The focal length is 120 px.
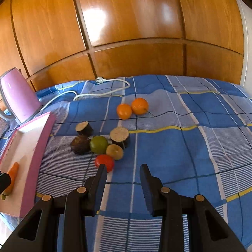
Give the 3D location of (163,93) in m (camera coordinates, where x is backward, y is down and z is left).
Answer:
(-0.323, -0.094, -0.109)

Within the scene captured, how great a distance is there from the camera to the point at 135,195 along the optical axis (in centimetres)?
13.9

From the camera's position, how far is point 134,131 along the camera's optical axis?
0.788 ft

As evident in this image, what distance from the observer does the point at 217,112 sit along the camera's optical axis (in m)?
0.241

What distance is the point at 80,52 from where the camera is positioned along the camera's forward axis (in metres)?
0.411

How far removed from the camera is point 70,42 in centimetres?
37.2

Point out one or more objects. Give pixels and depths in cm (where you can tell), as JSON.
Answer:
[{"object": "green fruit", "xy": [98, 144], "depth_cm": 19.4}, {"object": "red fruit", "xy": [104, 162]}]

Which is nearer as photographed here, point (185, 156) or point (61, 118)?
point (185, 156)

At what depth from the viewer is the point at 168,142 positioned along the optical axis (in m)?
0.203

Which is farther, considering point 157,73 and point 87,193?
point 157,73

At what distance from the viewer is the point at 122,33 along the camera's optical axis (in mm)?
359

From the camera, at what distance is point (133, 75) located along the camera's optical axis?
48.1cm

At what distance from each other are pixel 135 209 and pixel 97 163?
87 mm

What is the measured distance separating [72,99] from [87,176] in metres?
0.310

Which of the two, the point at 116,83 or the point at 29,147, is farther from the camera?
the point at 116,83

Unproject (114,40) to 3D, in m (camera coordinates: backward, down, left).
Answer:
(-0.381, -0.337, 0.041)

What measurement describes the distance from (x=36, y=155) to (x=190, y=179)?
27.9cm

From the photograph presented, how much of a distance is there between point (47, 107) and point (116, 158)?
0.407 meters
